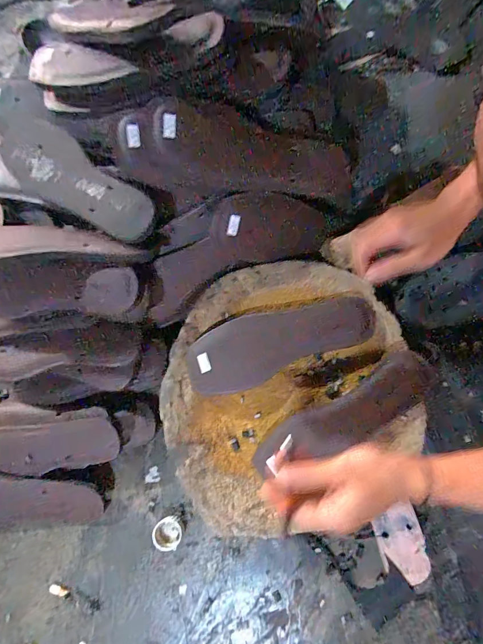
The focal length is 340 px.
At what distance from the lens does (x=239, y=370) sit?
0.482 metres

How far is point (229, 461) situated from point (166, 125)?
42.1cm

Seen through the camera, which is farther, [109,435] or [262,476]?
[109,435]

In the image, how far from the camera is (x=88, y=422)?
527mm

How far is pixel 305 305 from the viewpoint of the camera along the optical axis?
48.8 cm

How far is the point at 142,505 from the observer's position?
52.5cm

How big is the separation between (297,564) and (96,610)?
303mm

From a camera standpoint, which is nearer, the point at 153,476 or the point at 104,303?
the point at 104,303

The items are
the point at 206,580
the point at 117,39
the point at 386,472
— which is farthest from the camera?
the point at 206,580

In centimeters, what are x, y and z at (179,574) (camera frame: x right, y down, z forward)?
(-8.7, 37.2, 49.5)

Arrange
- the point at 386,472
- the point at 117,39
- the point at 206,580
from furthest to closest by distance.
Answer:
the point at 206,580 → the point at 117,39 → the point at 386,472

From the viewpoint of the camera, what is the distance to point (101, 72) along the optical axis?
44.4cm

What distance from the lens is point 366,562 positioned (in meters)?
0.459

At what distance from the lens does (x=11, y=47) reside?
2.592ft

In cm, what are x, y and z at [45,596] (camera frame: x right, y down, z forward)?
(-28.6, 40.9, 52.0)

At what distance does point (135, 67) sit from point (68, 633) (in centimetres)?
76.1

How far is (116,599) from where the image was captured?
50.2 cm

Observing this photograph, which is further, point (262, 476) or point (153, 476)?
point (153, 476)

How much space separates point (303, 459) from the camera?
332 millimetres

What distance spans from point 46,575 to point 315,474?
47.3 centimetres

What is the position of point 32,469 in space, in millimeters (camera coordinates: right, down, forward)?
(-300, 219, 526)

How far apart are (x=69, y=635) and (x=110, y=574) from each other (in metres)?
0.101

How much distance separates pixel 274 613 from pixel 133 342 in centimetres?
42.9
